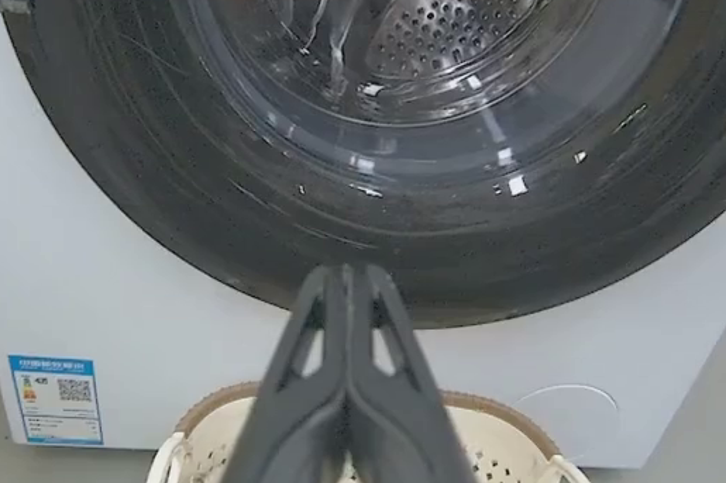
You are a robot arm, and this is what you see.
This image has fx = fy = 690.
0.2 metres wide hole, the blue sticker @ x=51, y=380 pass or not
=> yes
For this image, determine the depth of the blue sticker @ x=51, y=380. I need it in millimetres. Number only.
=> 584
